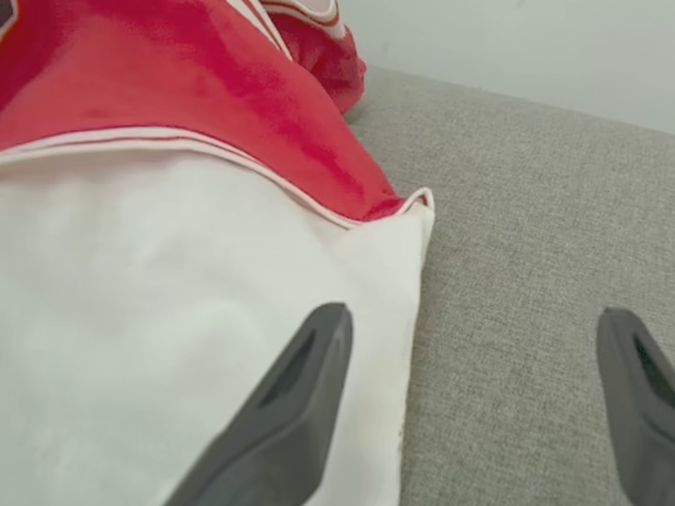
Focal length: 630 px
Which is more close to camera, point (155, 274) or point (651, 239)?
Comparing how far point (155, 274) and point (651, 239) are from the camera, the nearer is point (155, 274).

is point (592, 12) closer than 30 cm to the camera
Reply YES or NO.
NO

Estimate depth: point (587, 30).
From where the picture was taken, point (587, 30) is about 46.8 cm away.

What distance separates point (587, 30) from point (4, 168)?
distance from point (587, 30) to point (4, 168) is roughly 44.2 cm

